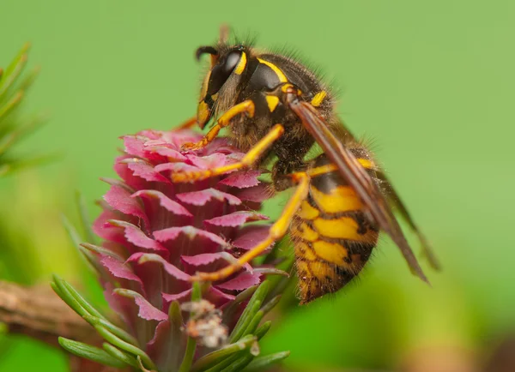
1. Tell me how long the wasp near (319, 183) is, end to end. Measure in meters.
0.020 meters
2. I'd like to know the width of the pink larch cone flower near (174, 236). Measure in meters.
0.010 meters
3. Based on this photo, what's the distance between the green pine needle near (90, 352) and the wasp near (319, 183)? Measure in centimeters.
1.8 centimeters
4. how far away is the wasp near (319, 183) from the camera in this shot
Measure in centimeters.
6.1 centimeters
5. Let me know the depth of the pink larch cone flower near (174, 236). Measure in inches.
2.0 inches
